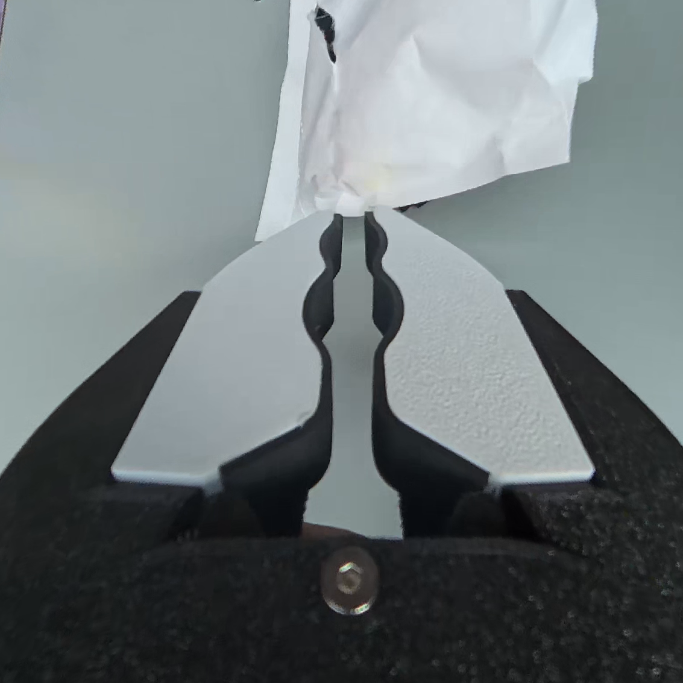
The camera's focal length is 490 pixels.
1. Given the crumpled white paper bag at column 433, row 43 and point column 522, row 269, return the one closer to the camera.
the crumpled white paper bag at column 433, row 43
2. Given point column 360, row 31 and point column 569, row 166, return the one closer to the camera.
point column 360, row 31
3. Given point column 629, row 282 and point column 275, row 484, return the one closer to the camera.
point column 275, row 484
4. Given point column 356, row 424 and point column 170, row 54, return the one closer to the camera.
point column 356, row 424
